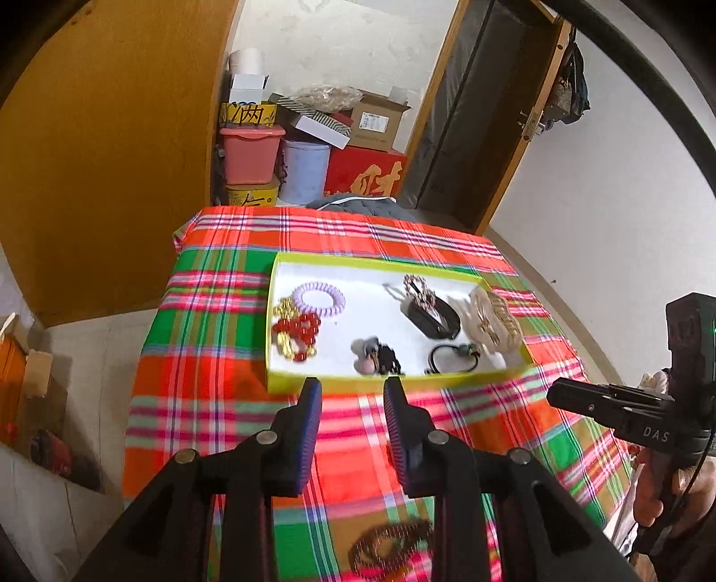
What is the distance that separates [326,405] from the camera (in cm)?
21.2

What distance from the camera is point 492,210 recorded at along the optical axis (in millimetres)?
1148

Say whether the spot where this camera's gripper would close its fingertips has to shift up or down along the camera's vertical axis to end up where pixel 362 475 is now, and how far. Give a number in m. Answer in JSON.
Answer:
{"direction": "down", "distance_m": 0.085}

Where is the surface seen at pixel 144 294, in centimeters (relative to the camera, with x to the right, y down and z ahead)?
(-68.9, -6.1, 70.5)

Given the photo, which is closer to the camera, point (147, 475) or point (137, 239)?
point (147, 475)

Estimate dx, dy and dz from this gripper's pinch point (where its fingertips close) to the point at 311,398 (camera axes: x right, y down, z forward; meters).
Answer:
(-0.017, -0.002, -0.029)

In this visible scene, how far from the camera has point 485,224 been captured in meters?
1.207

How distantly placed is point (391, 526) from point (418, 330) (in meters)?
0.201

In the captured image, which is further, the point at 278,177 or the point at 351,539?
the point at 278,177

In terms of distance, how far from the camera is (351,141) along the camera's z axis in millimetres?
977

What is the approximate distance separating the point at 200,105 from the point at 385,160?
886 mm

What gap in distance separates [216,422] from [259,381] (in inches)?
1.98

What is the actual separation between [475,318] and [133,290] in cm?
93.6

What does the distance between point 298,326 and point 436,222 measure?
190.4 cm

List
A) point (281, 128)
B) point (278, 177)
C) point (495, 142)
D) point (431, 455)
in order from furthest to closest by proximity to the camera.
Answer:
point (495, 142) → point (278, 177) → point (281, 128) → point (431, 455)

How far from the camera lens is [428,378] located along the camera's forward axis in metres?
0.218

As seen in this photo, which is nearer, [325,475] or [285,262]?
[325,475]

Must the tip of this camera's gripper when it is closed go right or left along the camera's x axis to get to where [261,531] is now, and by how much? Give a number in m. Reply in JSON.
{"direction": "left", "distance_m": 0.020}

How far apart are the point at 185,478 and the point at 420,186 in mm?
2065

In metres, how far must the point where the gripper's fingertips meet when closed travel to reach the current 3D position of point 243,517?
0.089

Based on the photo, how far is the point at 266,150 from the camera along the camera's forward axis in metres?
0.770

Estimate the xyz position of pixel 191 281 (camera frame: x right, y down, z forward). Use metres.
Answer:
(-0.180, -0.034, 0.263)

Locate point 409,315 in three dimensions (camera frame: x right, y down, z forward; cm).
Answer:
(6.1, 0.3, 30.3)

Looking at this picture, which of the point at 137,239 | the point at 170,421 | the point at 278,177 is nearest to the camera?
the point at 170,421

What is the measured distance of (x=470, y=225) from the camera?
194.5 cm

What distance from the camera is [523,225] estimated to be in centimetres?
167.3

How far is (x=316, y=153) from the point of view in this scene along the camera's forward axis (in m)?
0.886
